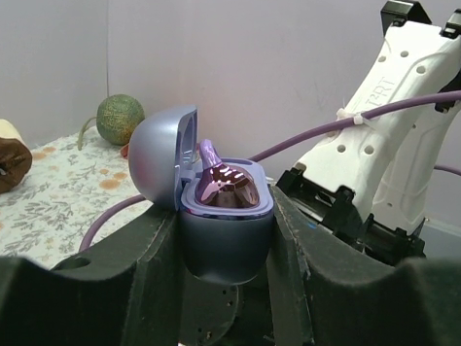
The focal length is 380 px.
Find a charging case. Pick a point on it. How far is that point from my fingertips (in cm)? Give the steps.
Where the fingertips would meet: pixel (227, 192), depth ~ 14.9 cm
Charging case: pixel (226, 242), depth ~ 10.0 cm
Ahead = object depth - fingertip depth = 10.0 - 14.9 = -4.9 cm
Right of the fingertips ~ 0.0 cm
Down from the fingertips ~ 0.7 cm
Distance = sqrt(ahead**2 + right**2 + down**2) = sqrt((-4.9)**2 + 0.0**2 + 0.7**2) = 4.9 cm
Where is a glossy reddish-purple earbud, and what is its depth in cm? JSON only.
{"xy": [226, 186], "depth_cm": 10.4}
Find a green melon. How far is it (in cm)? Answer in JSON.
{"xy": [120, 114], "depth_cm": 88.4}
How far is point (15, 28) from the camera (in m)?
0.782
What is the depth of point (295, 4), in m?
0.785
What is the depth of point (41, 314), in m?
0.040
